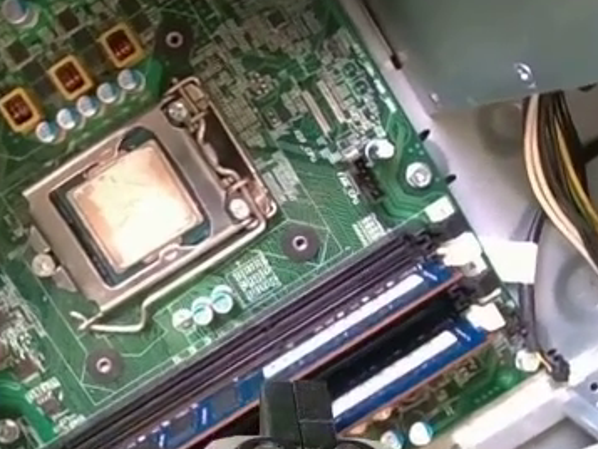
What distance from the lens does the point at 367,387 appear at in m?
0.20

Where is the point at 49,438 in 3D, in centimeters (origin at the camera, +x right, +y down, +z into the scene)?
(-8.2, 7.0, 21.1)

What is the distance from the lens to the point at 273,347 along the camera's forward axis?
20.9cm

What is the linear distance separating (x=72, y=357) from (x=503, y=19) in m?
0.16

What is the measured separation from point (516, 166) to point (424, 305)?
0.06 meters

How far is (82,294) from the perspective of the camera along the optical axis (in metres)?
0.20

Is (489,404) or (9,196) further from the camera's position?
(489,404)

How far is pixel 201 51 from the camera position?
0.20 meters

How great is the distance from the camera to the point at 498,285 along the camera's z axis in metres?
0.20

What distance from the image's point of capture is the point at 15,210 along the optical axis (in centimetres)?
20.2

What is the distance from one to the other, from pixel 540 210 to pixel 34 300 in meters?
0.17

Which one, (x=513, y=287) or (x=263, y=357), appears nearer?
(x=263, y=357)

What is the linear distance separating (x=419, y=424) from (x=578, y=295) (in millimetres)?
74

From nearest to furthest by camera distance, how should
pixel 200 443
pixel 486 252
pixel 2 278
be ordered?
pixel 200 443, pixel 2 278, pixel 486 252

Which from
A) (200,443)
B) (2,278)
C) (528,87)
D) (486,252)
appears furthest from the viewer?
(486,252)

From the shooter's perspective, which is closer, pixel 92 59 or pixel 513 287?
pixel 92 59

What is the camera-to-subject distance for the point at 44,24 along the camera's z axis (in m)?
0.20

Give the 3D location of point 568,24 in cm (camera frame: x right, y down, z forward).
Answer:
(4.8, -3.6, 12.3)

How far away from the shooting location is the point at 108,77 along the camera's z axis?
0.657 feet

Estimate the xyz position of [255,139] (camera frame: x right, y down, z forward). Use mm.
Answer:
(-14, -27, 208)

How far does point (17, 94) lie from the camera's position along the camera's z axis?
19.2cm

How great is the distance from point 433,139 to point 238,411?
108mm

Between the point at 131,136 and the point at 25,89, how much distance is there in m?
0.04
